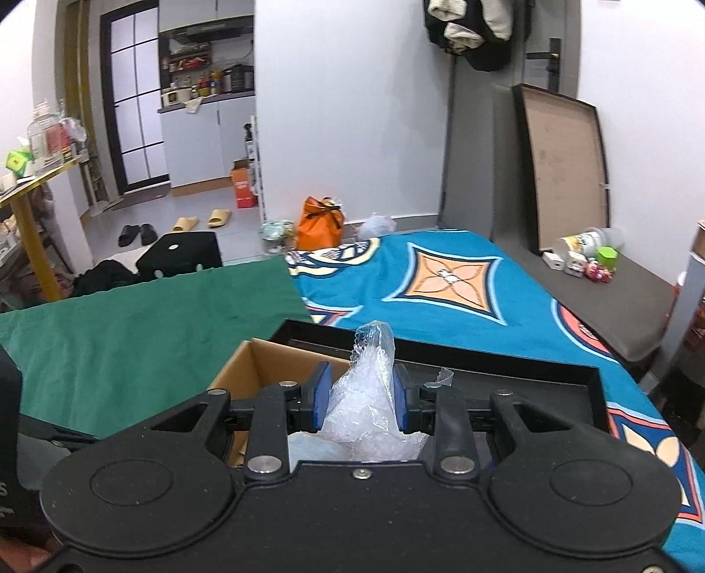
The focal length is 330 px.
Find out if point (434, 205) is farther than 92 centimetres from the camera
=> yep
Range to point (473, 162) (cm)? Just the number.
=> 138.4
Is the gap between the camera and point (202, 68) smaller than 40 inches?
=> nope
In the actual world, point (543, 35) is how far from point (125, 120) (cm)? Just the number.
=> 323.5
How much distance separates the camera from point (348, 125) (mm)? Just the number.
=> 1400
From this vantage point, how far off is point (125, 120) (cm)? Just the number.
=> 215.1
